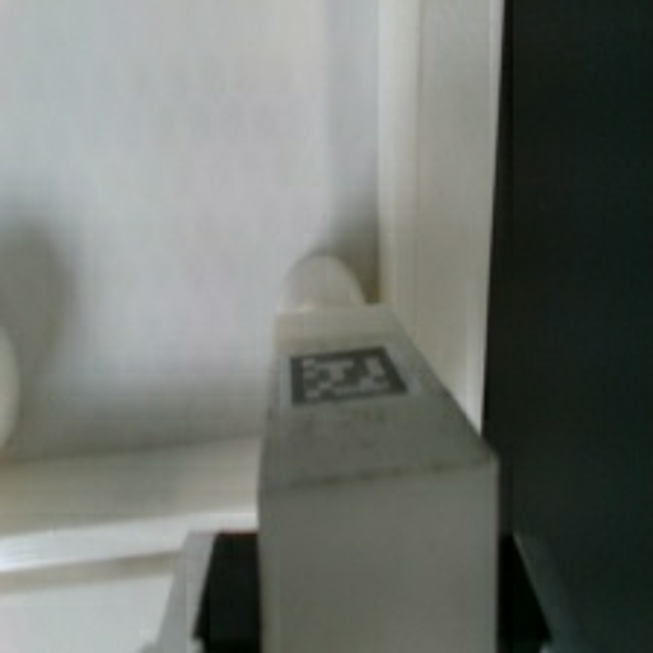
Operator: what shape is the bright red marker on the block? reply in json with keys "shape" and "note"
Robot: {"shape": "square", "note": "the marker is black and white, not red"}
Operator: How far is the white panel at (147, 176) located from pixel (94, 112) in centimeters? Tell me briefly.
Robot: Best guess: 1.7 cm.
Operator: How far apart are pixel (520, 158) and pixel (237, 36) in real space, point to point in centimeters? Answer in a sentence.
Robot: My estimate is 9.2 cm.
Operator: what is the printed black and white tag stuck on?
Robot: it's on the top face of the pale block.
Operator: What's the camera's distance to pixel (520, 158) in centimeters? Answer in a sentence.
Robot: The camera is 15.0 cm from pixel (520, 158).
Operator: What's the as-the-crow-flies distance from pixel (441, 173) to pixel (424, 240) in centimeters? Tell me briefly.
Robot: About 1.1 cm, straight-line.
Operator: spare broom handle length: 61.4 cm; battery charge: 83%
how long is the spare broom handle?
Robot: the spare broom handle is 61.4 cm long.
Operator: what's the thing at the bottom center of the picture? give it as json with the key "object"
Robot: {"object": "a pale grey rectangular block"}
